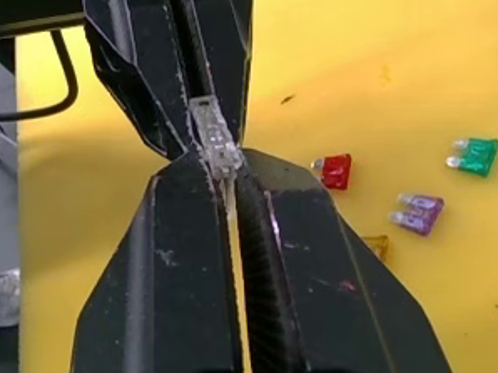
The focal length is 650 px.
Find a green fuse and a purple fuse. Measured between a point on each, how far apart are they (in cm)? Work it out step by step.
Green fuse: at (477, 156), depth ≈ 28.7 cm
Purple fuse: at (421, 211), depth ≈ 27.7 cm
Offset across the image ≈ 3.7 cm
Depth offset = 28.7 - 27.7 = 1.0 cm
Total distance = √(offset across the image² + depth offset²) = √(3.7² + 1.0²) = 3.8 cm
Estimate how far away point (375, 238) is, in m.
0.283
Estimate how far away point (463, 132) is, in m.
0.303
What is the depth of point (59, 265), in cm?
34.3
